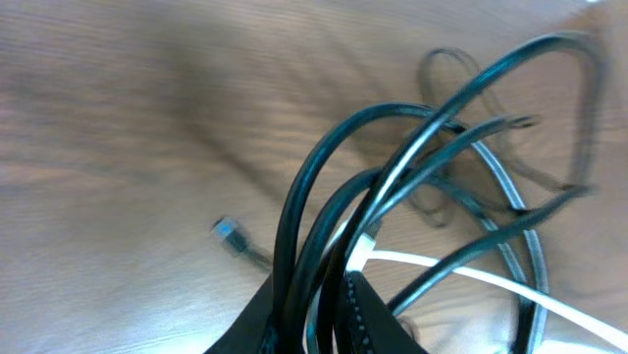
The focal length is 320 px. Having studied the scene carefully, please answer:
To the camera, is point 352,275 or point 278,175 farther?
point 278,175

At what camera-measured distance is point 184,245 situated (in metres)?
0.247

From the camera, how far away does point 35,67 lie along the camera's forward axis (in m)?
0.226

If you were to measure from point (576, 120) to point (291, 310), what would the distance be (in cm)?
69.4

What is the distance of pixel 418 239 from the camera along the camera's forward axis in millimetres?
351

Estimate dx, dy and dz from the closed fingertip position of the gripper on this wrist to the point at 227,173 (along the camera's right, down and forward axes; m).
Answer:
(-0.075, -0.037, 0.177)

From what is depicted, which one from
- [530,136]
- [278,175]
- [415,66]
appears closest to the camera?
[278,175]

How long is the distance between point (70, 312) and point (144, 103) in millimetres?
157

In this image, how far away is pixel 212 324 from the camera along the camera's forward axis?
245 millimetres

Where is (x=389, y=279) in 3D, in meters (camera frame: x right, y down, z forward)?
(0.074, 0.104, 0.324)

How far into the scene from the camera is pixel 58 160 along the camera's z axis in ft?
0.726

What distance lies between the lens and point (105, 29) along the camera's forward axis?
0.251 metres

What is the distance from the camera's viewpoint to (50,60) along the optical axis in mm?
231

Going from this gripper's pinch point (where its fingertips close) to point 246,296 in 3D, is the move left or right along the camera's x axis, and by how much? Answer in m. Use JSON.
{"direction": "left", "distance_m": 0.056}

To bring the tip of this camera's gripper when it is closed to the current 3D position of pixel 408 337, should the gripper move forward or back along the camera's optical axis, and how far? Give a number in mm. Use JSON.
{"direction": "back", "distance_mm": 34}

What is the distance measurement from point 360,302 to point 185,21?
11.63 inches

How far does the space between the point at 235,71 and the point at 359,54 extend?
0.491ft

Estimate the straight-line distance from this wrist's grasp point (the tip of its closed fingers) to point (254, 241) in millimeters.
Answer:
185

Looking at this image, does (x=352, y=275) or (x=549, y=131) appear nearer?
(x=352, y=275)

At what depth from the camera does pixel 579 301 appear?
46.4cm

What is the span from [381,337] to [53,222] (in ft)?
0.803

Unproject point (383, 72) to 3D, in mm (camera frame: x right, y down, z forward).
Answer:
(79, -124, 376)

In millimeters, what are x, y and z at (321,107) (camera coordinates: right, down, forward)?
(5, -72, 328)

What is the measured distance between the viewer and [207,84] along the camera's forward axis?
0.917 ft

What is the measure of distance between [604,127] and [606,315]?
1.151 ft

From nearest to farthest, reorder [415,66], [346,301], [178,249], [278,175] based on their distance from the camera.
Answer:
[346,301]
[178,249]
[278,175]
[415,66]
